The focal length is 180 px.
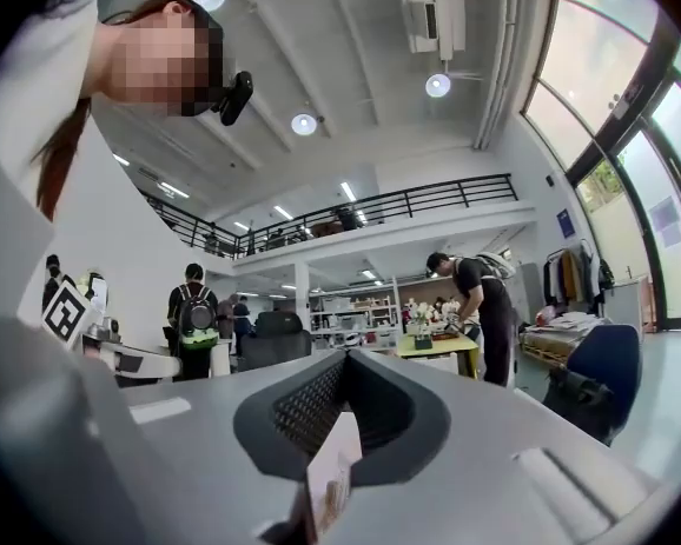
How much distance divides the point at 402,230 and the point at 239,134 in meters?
5.411

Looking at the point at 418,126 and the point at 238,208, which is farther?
the point at 238,208

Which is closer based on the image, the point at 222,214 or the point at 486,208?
the point at 486,208

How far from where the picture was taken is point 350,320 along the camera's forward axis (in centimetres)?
355.4

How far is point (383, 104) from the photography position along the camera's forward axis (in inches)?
133.84

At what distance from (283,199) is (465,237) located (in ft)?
20.106

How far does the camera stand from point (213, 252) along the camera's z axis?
4695 mm

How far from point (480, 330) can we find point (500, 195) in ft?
11.768

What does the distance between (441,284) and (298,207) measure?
697.3 cm

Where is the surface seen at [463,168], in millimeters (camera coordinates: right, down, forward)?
(2981, -2517, 3370)

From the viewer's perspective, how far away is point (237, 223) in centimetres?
749.2

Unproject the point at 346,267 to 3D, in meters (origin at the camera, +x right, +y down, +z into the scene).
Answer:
(0.199, -0.146, 5.522)

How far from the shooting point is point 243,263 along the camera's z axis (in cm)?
472.2

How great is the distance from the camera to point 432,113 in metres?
3.348

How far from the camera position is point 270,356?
1086 mm

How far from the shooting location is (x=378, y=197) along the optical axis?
382.3cm
